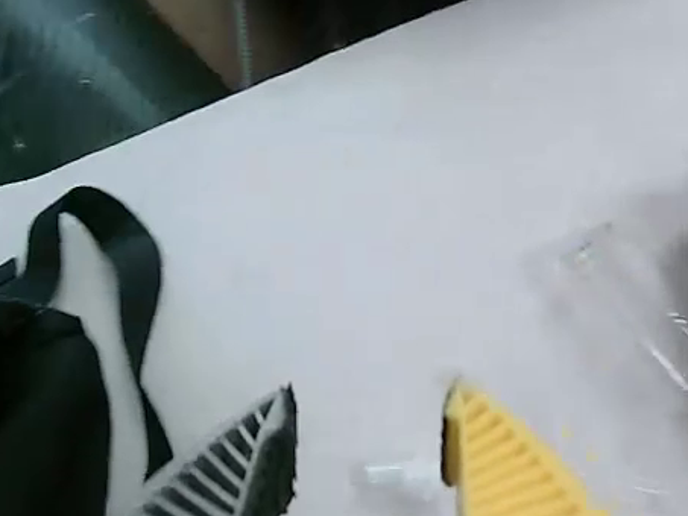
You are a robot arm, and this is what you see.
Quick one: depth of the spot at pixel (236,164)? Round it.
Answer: 52 centimetres
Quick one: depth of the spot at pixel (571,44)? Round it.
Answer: 45 centimetres
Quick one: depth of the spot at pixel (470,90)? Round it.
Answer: 47 centimetres
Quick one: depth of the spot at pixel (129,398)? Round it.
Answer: 44 centimetres
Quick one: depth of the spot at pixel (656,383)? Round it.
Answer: 33 centimetres
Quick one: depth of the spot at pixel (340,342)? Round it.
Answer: 41 centimetres
